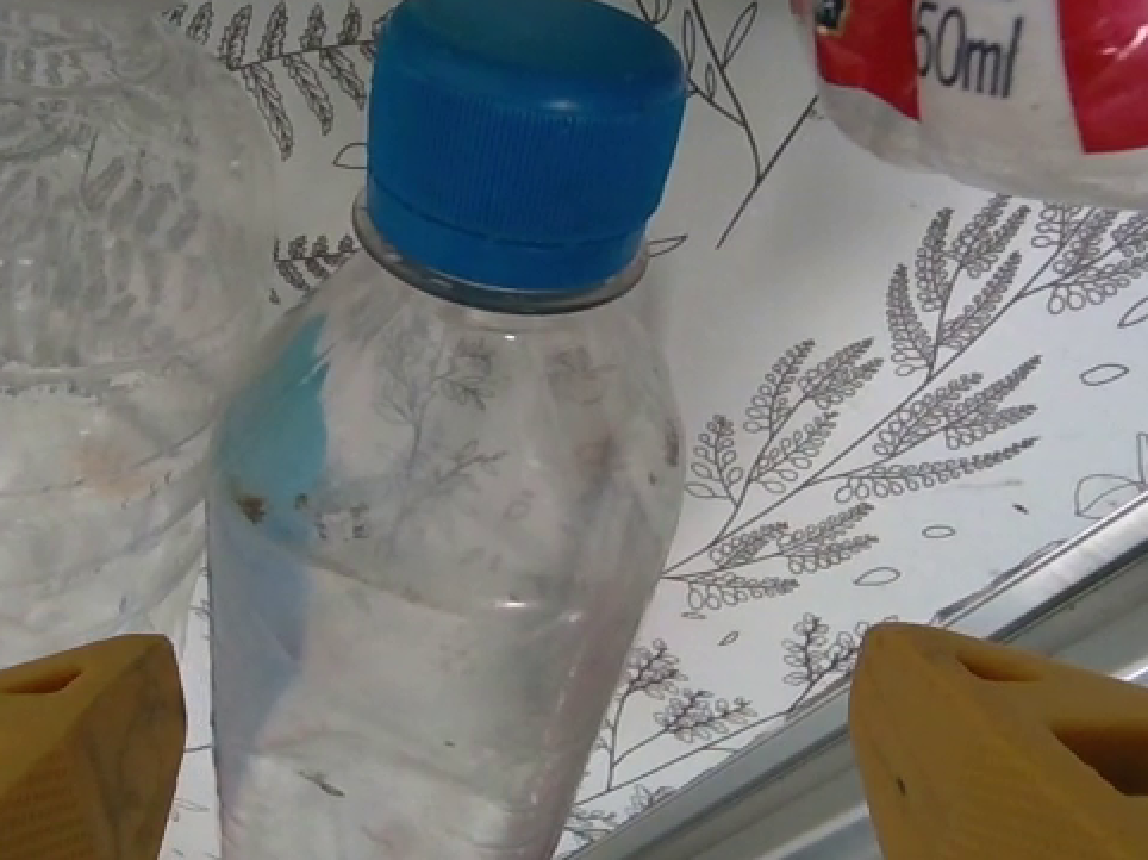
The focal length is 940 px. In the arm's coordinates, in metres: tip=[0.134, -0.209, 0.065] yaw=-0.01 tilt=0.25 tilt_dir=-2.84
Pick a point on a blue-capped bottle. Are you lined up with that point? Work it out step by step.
Blue-capped bottle: pixel (446, 482)
Where the gripper would land: (531, 624)
Error right in the picture ≈ -0.009 m
Error up in the picture ≈ 0.014 m
Picture right, in the arm's axes = (cos(yaw), sin(yaw)) = (cos(-0.01), sin(-0.01)) = (1.000, -0.010)
Picture up, in the arm's axes = (-sin(yaw), cos(yaw)) = (0.010, 1.000)
Move = error right * picture right + error up * picture up = -0.009 * (1.000, -0.010) + 0.014 * (0.010, 1.000) = (-0.009, 0.014) m
Target = tip + move = (0.134, -0.209) + (-0.009, 0.014) = (0.125, -0.195) m
Length of the move = sqrt((-0.009)^2 + 0.014^2) = 0.017 m
Lined up (within 0.02 m)? 0.017 < 0.02, so yes
